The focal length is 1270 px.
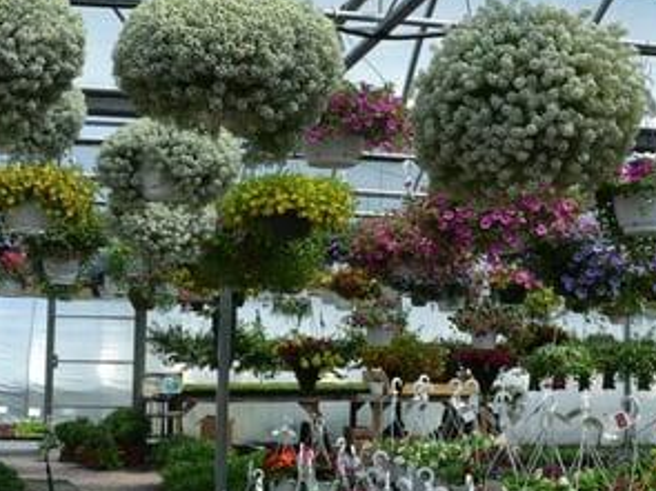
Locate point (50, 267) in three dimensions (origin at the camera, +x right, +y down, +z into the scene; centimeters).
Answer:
(-205, 16, 931)

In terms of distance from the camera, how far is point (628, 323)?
53.1 ft

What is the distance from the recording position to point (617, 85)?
327 cm

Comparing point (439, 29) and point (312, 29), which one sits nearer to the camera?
point (312, 29)

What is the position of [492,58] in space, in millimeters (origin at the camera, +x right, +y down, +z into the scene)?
(418, -475, 3234)

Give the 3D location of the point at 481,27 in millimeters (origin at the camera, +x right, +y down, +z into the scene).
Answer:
(398, -567, 3307)

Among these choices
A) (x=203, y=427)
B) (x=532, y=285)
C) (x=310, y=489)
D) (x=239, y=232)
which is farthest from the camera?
(x=203, y=427)

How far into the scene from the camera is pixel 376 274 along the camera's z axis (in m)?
8.61

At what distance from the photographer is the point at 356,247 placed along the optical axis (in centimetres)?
841

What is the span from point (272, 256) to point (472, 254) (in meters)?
1.74

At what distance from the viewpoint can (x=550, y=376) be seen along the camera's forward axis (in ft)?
29.5

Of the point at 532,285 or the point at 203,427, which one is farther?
the point at 203,427

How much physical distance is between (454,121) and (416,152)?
191mm

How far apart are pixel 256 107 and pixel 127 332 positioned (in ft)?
53.2

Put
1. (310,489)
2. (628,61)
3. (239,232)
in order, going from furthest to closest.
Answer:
1. (239,232)
2. (310,489)
3. (628,61)

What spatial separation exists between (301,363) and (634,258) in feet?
9.62

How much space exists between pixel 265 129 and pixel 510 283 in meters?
6.16

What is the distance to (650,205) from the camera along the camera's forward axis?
546cm

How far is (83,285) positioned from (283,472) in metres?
7.74

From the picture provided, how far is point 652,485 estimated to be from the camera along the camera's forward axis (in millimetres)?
4195

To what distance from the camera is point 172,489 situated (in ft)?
27.0

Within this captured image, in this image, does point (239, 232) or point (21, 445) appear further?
point (21, 445)

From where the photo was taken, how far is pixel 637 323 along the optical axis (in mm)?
19423
